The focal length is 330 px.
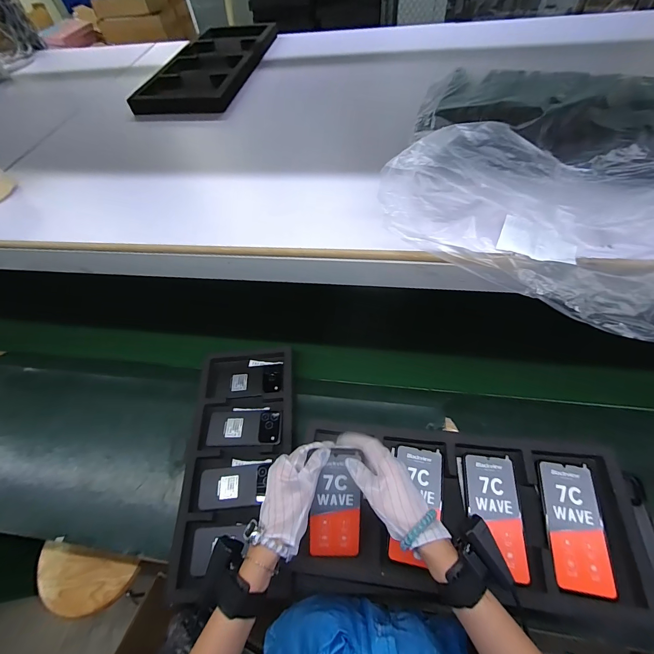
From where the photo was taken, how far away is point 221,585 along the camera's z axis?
38.2cm

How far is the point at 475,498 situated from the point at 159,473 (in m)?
0.619

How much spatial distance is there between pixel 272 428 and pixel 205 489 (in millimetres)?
172

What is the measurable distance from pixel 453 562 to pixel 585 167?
497mm

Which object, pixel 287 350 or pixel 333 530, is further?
pixel 287 350

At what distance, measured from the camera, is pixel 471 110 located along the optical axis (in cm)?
46.1

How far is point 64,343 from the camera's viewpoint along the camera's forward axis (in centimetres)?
90.1

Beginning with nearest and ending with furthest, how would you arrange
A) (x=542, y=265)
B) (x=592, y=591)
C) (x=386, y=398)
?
1. (x=542, y=265)
2. (x=592, y=591)
3. (x=386, y=398)

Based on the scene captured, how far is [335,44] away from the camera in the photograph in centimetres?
101.6

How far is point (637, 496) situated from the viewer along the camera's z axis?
602 millimetres

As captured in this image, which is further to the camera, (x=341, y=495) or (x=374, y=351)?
(x=374, y=351)

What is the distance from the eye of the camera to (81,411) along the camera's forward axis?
821 mm

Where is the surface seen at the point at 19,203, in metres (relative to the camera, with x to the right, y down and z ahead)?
(-0.565, -0.227, 0.607)

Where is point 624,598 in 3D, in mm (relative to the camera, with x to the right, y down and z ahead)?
(395, 361, 439)

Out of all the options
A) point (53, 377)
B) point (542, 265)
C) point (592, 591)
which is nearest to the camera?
point (542, 265)

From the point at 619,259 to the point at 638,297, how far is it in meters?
0.051

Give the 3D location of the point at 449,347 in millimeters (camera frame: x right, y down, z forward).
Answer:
(321, 55, 868)

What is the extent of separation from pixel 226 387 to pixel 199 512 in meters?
0.255

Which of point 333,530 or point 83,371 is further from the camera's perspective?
point 83,371

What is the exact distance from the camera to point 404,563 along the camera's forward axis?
46.7 cm

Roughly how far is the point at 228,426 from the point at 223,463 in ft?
0.250

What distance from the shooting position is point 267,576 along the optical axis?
1.254 ft

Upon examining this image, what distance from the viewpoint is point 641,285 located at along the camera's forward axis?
373 mm
